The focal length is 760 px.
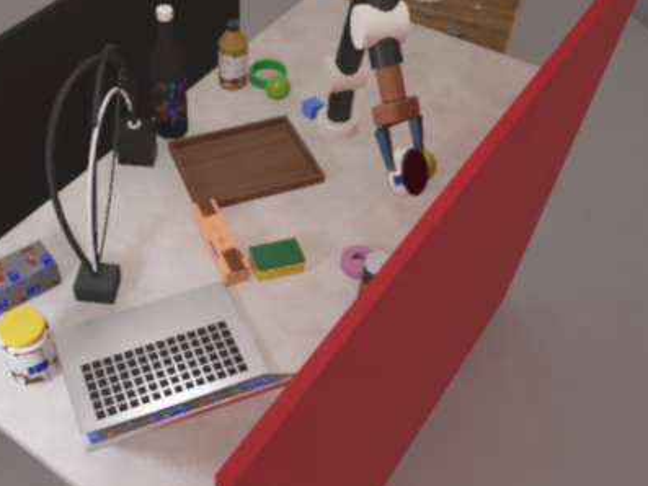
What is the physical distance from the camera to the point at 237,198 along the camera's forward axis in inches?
60.63

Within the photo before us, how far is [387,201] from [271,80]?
0.41 meters

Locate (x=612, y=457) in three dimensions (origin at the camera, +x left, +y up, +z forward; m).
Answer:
(-0.762, -0.575, 2.190)

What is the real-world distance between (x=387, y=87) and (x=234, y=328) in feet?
1.61

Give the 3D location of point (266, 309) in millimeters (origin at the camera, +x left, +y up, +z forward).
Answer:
(103, -120, 1380)

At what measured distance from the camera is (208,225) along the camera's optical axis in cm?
145.2

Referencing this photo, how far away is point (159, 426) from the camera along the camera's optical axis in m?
1.01

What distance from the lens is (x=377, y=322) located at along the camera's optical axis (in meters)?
0.97

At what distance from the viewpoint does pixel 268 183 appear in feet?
5.25

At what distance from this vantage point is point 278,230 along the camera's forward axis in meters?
1.51

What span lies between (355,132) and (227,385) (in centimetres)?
71.0

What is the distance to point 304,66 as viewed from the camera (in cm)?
189.8

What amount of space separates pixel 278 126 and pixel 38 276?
0.67 m

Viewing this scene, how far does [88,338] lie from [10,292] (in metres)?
0.17

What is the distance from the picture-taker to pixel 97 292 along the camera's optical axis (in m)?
1.32

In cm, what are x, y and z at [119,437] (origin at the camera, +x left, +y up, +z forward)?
(27.1, -26.2, 99.0)

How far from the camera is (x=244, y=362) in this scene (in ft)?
4.21
